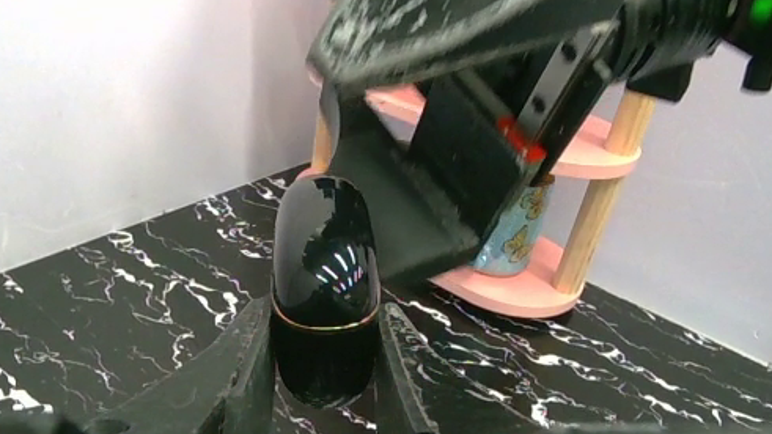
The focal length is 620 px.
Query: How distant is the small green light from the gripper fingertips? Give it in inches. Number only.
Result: 8
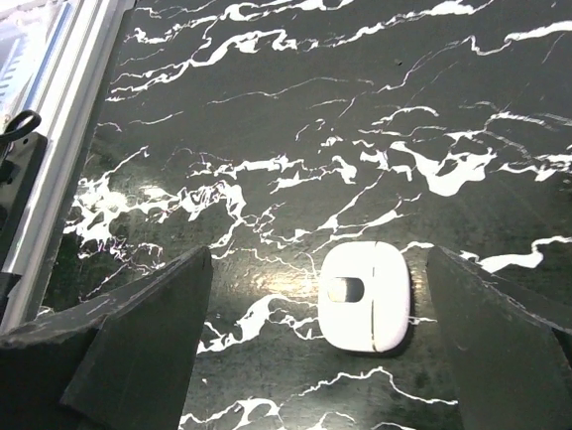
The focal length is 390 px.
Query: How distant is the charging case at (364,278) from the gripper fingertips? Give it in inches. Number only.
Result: 2
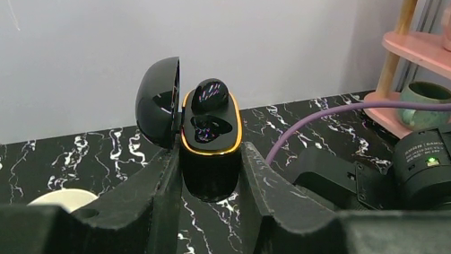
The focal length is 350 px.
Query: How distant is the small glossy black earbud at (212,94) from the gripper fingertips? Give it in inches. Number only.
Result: 1
